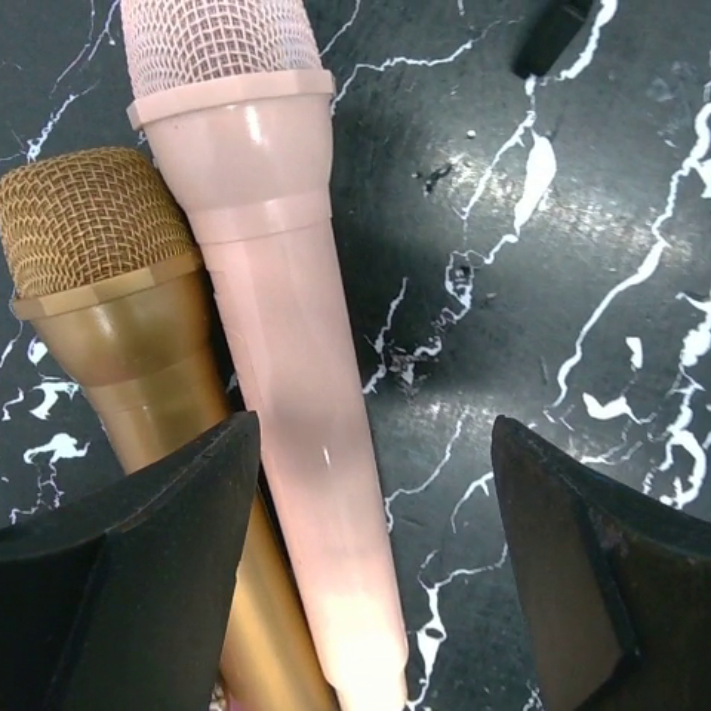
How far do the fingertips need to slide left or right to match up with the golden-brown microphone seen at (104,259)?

Left by 0.063 metres.

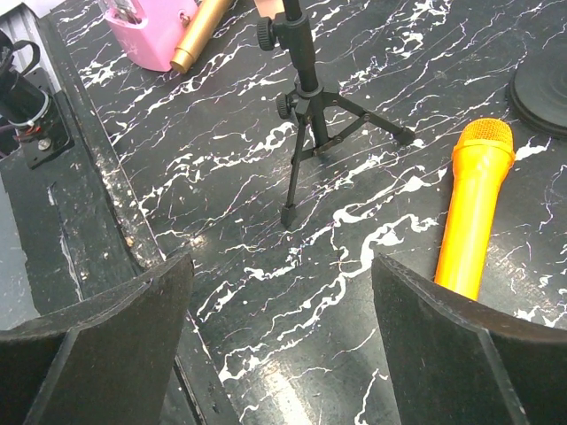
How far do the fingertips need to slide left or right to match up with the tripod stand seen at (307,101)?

Right by 0.021 metres.

